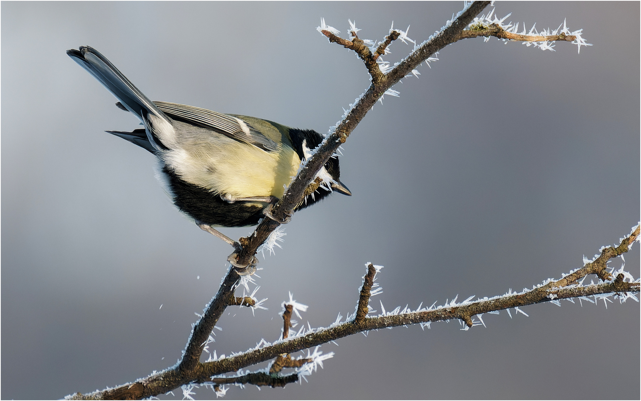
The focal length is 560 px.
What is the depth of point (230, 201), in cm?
27.6
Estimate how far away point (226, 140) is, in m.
0.29
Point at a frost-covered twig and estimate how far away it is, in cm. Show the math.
Pixel: (383, 321)
Edge pixels: (72, 398), (637, 279)
Apparent span = √((637 - 72)² + (398 - 279)²) = 577 px
True span ≈ 22.0 cm
Distance = focal length × true span / apparent span = 560 × 22.0 / 577 = 21.4 cm
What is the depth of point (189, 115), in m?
0.29
